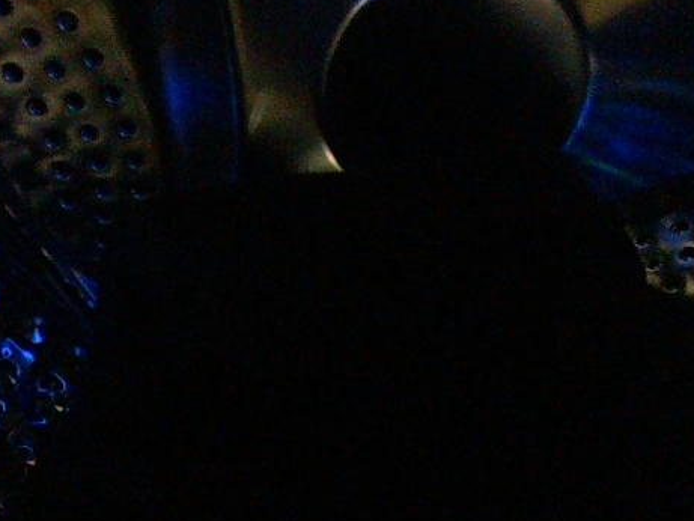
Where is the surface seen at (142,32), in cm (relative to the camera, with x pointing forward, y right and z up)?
(25.1, -8.8, 9.8)

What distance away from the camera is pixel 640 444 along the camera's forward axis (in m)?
0.071

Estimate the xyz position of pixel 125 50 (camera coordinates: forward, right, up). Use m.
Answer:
(0.255, -0.096, 0.092)

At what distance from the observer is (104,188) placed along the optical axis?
292mm

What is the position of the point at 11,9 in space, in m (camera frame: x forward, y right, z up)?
(0.243, -0.141, 0.105)

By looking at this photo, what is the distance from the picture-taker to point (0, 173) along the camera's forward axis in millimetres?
284

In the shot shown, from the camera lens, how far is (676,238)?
0.992 ft

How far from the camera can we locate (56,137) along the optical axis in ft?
0.907

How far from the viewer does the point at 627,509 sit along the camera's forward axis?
65 mm

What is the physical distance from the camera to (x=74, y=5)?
243 millimetres

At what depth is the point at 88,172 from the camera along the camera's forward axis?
0.286 metres

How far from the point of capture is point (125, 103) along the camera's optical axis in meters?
0.268
